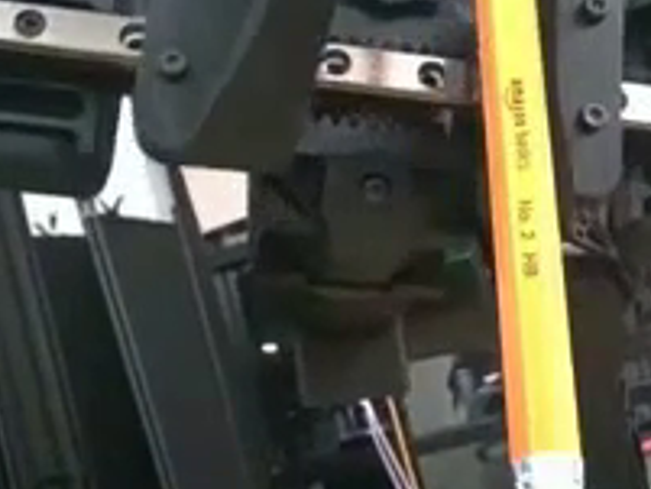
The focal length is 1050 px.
Compute the depth of pixel (131, 403) in camera coordinates. In meters, please. A rough figure will do.
=> ~2.8m
Work out how far pixel (186, 377) is from pixel (396, 56). In meters, please. A rough figure will do.
=> ~2.9m
In this picture, how far from the camera is pixel (241, 438), in meters? A rough figure will do.
=> ~3.2m
Need to know if pixel (257, 467) is further from the camera than pixel (267, 69).
=> yes
